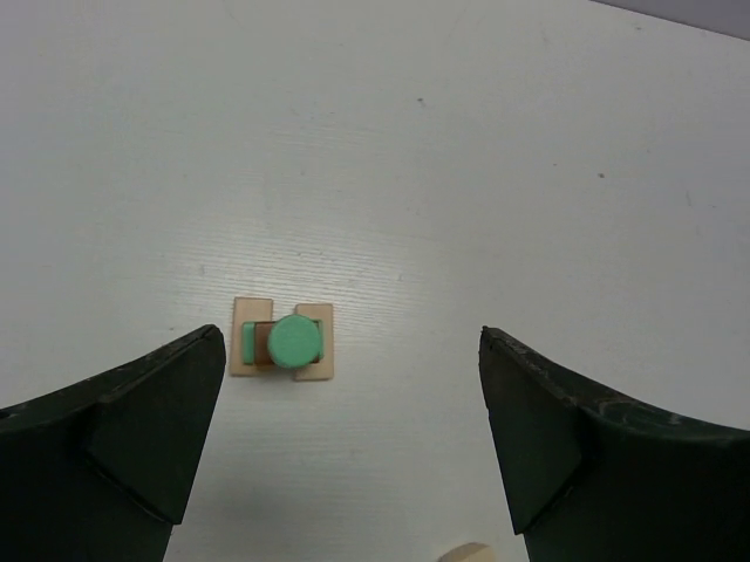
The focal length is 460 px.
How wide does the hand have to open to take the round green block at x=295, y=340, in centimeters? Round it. 3 cm
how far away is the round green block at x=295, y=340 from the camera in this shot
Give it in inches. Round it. 10 in
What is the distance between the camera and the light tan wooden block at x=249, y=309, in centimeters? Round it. 36 cm
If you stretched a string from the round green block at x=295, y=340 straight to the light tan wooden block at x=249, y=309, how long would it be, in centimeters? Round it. 11 cm
